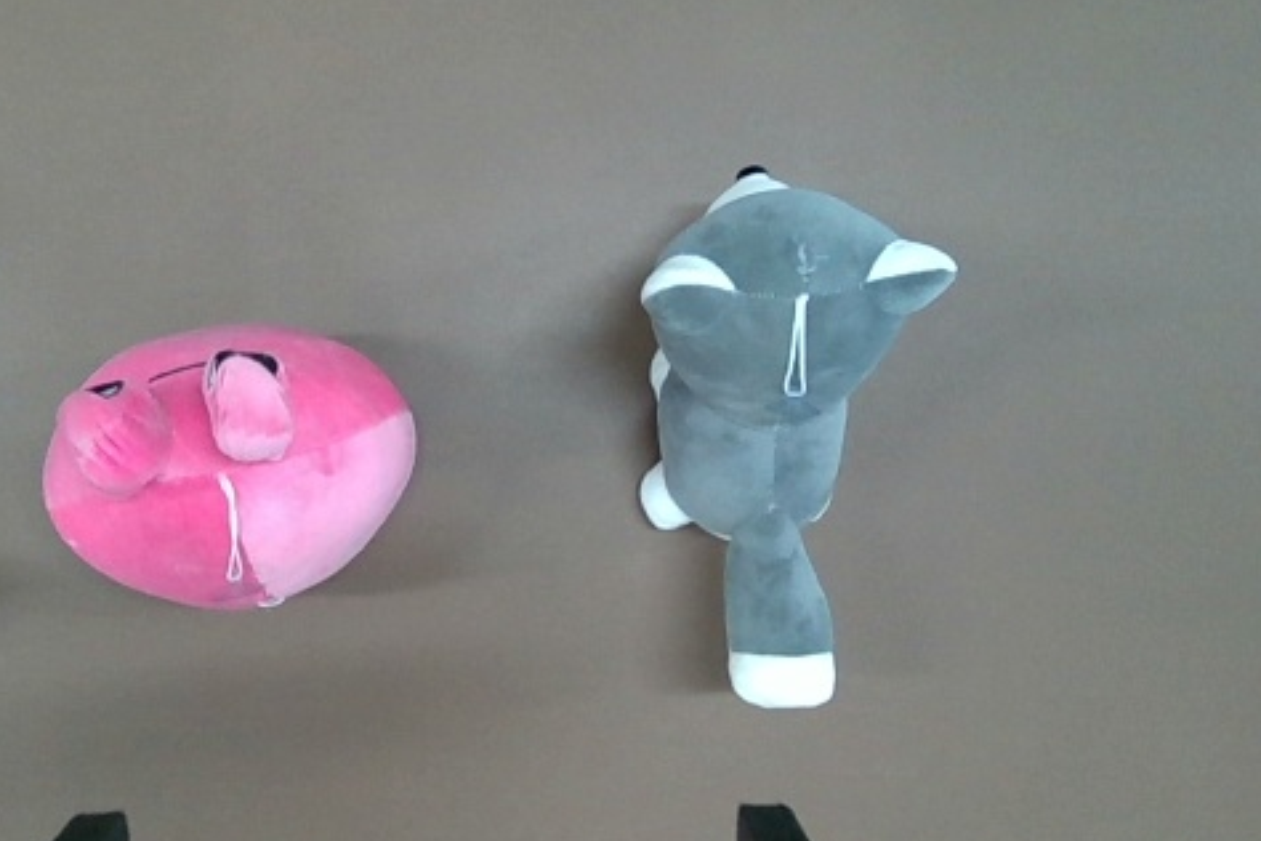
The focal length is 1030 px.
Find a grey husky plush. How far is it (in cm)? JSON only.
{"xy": [783, 294], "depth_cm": 45.5}
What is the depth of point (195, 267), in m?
0.611
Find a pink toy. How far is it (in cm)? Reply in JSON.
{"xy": [227, 461], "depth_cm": 46.2}
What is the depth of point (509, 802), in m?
0.630
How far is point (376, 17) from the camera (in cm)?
60.2
